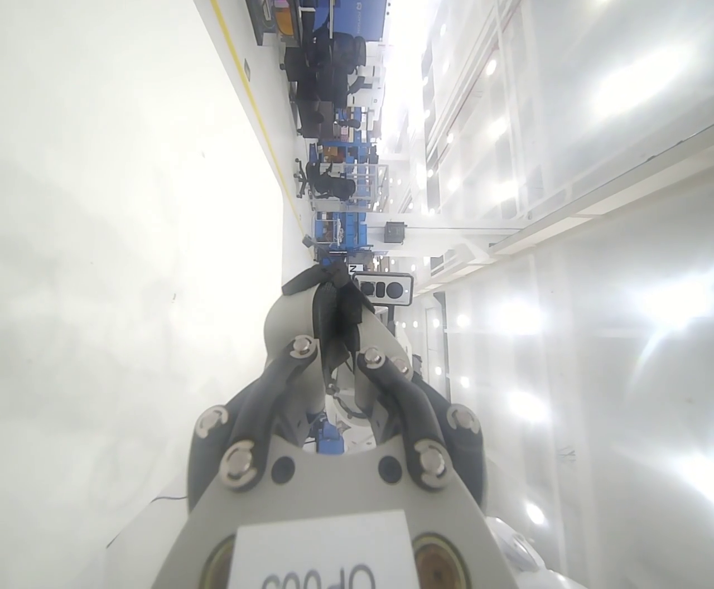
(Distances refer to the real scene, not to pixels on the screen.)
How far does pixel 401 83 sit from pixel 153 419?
7.68 metres

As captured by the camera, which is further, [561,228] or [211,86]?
[561,228]

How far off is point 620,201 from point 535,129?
178.2 cm

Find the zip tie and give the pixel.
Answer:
[308,242]

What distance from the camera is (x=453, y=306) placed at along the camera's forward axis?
6.35m

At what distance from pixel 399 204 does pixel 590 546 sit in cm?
710.9

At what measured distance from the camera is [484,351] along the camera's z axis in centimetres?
541.7

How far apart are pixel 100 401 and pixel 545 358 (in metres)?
5.58

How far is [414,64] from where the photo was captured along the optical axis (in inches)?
224.13

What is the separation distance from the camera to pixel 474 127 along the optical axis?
218.28 inches

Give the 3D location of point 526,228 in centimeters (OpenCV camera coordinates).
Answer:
(334.4, -117.7, 454.1)

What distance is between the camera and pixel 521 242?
15.458 feet

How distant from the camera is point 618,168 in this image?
129.99 inches

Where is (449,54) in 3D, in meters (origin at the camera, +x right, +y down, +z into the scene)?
(2.399, -5.382, 5.621)

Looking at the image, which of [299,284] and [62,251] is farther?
[62,251]

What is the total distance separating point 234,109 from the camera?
0.45 meters

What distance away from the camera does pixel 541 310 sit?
4.44 meters

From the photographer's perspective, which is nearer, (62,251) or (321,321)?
(321,321)
